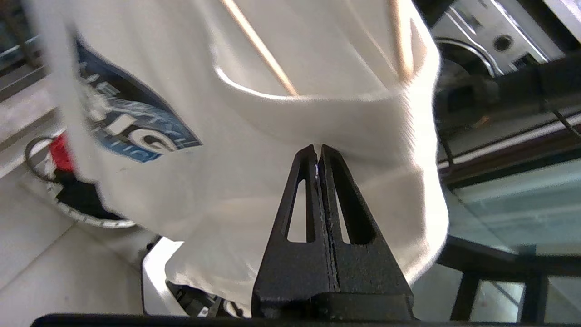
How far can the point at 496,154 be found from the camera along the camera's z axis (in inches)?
48.54

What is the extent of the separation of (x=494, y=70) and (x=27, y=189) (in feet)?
5.158

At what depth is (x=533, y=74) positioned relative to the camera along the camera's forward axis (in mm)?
377

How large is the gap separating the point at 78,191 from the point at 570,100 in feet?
3.359

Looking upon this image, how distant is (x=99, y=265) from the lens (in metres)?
0.925

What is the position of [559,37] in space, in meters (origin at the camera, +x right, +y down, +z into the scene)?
(0.900, -0.436, 0.971)

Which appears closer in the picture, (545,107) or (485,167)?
(545,107)

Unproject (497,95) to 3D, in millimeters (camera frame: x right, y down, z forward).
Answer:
(282, -99, 396)

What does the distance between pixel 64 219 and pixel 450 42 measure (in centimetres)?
142.0

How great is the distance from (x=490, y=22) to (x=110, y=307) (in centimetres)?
152.4

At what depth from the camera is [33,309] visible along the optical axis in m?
0.830

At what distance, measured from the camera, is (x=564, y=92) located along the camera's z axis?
357mm

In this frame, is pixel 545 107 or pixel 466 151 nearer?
pixel 545 107

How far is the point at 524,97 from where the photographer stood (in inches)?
14.98

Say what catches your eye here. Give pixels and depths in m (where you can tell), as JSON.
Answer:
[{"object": "collar band", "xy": [345, 113]}, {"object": "laundry basket", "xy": [91, 220]}, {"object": "washing machine", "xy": [489, 41], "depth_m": 0.980}, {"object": "red cloth", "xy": [58, 152], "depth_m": 0.778}, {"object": "black garment", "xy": [77, 200], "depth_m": 0.786}]

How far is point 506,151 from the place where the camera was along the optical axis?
119.7 cm

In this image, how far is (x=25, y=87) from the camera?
811mm

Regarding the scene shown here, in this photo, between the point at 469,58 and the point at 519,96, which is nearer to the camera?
the point at 519,96
